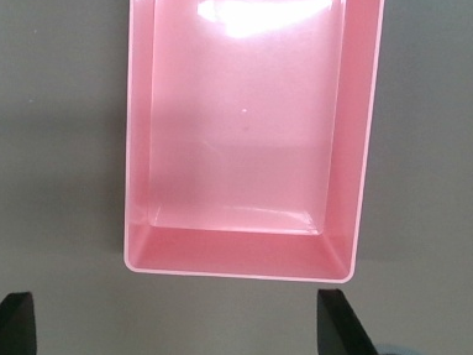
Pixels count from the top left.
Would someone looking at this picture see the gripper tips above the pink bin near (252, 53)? No
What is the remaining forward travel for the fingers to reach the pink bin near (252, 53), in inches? Roughly 16.0 inches
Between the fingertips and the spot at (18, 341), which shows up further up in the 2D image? The fingertips
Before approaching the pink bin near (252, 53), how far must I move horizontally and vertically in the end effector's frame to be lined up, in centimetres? 6.7 centimetres right / 9.5 centimetres up
